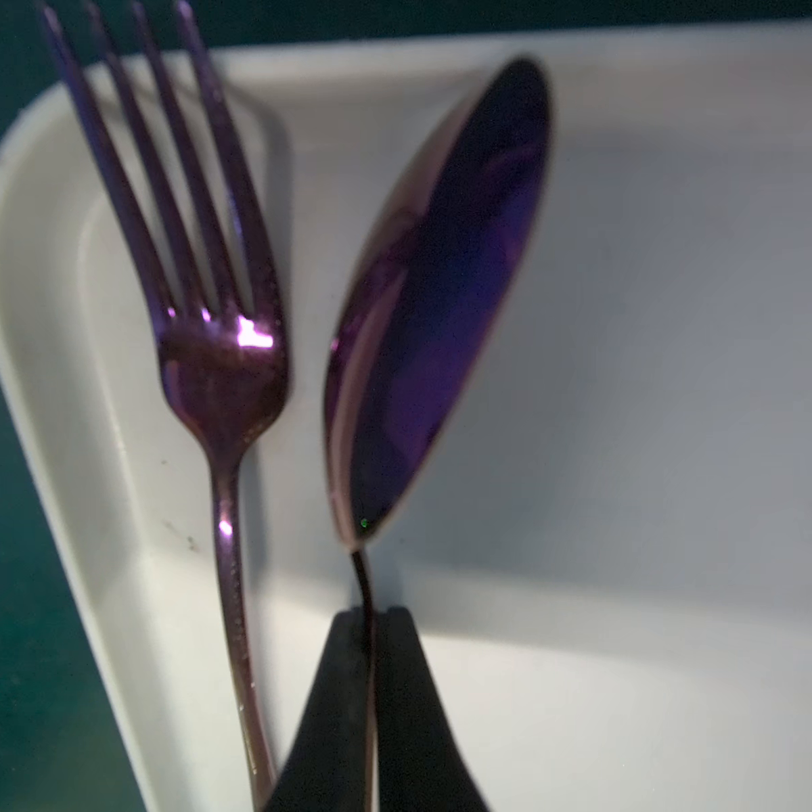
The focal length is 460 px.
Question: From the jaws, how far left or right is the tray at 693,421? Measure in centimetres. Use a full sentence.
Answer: I need to move sideways to line up with the tray at 693,421, and the move is 4.9 cm to the right.

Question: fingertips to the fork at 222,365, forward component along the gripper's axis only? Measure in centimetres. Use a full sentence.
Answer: In the gripper's forward direction, the gap from the tips to the fork at 222,365 measures 0.8 cm.

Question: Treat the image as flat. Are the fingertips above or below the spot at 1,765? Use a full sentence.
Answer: The fingertips appear above the spot at 1,765 in the image.

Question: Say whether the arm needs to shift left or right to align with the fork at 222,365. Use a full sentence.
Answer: Compared with the jaws, the fork at 222,365 is off to the left.

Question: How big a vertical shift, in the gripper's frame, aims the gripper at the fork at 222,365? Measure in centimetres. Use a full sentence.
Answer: Seen from the wrist camera, the fork at 222,365 sits off the gripper axis vertically, at 5.8 cm up.

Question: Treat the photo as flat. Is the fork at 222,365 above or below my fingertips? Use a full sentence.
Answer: The fork at 222,365 appears above the fingertips in the photo.

